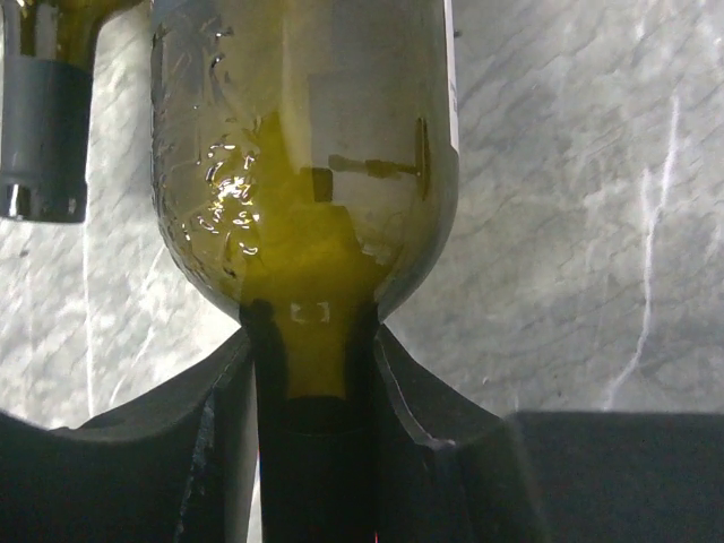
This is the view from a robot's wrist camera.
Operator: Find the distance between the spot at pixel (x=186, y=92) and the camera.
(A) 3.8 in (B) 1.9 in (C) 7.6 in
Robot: A
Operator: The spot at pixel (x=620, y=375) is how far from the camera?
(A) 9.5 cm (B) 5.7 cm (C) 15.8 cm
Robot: C
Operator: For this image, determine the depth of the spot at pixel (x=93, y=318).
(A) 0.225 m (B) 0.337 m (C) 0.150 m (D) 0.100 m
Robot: A
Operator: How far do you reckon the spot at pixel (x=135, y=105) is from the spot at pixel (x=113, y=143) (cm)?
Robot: 2.0 cm
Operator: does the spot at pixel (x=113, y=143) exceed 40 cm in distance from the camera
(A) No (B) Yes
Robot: A
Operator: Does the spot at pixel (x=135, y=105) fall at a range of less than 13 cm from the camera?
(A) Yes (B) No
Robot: B
